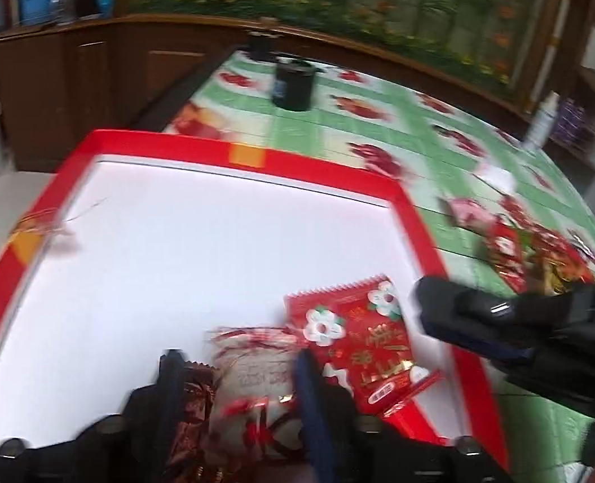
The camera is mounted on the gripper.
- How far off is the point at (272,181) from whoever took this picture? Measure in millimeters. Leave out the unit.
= 277
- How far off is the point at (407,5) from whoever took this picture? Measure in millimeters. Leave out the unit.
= 1153
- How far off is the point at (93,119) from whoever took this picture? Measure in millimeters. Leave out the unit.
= 1261
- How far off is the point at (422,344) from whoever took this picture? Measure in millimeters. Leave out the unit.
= 205
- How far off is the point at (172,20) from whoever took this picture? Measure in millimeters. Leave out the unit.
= 1090
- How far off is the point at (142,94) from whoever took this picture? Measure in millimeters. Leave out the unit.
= 1300
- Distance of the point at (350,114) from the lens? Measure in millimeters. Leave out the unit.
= 482
